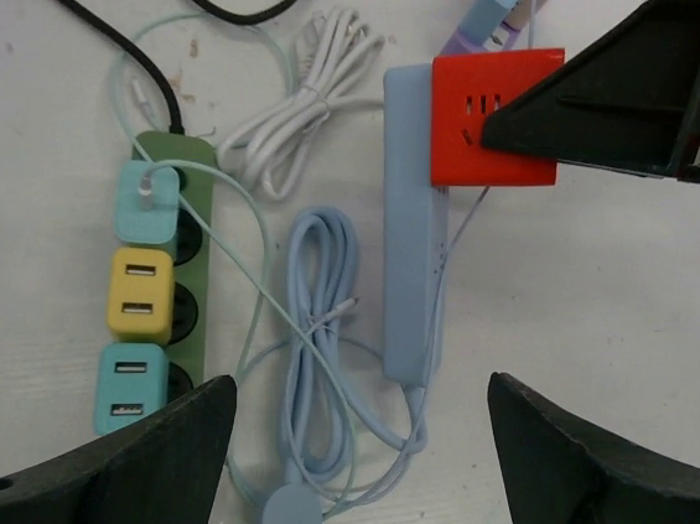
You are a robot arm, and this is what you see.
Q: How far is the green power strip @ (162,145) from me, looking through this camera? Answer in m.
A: Approx. 0.284 m.
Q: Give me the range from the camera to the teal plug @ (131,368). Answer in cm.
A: Approx. 20.8 cm.
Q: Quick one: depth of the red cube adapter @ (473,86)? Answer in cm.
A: Approx. 21.8 cm.
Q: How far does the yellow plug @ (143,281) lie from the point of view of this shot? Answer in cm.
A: Approx. 21.8 cm.
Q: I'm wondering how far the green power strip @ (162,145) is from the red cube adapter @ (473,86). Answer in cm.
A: Approx. 18.5 cm.
